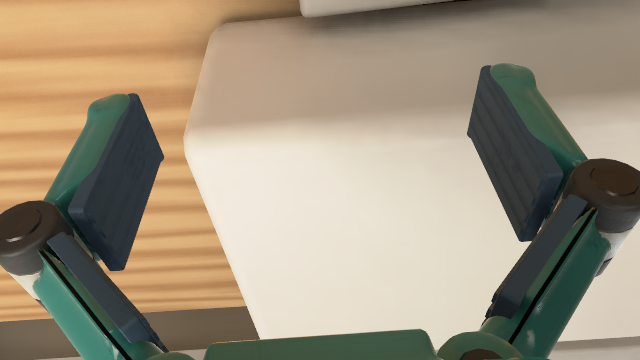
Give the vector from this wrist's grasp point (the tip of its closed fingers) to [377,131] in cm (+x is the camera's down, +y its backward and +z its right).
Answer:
(-0.5, -10.3, 3.3)

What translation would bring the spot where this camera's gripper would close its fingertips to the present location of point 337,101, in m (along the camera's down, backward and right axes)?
(-0.023, -0.114, 0.012)

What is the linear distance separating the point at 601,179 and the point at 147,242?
0.514m

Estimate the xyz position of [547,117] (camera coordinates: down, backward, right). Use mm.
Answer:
(-15, -107, 54)

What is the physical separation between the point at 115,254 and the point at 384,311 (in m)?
0.301

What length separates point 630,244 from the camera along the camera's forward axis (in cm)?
31.6

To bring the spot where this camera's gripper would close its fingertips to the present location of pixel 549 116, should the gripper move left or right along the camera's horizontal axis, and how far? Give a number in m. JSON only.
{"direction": "right", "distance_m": 0.058}

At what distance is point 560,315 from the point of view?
8.1cm

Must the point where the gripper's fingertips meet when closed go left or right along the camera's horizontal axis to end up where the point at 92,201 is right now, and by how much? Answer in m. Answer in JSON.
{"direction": "left", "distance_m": 0.048}

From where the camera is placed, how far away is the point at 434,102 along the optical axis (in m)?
0.241

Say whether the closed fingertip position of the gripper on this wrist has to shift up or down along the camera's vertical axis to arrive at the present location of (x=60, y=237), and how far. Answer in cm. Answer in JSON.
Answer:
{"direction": "down", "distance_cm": 3.2}

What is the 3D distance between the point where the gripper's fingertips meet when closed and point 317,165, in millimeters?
115

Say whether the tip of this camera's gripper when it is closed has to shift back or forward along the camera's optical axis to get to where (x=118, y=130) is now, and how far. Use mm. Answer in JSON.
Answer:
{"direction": "back", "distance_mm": 20}

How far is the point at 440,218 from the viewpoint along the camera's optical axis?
0.942 feet

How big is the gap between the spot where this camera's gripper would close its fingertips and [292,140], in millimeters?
105

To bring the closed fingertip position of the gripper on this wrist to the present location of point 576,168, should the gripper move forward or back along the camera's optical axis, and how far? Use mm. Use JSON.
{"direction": "back", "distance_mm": 41}

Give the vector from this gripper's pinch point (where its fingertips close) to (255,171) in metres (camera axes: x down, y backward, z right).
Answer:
(0.016, -0.116, -0.033)

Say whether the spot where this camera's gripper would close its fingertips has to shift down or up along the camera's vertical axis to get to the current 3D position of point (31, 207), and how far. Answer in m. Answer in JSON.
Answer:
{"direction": "down", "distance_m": 0.026}

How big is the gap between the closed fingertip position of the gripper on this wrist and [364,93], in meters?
0.123

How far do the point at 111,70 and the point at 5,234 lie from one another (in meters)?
0.305
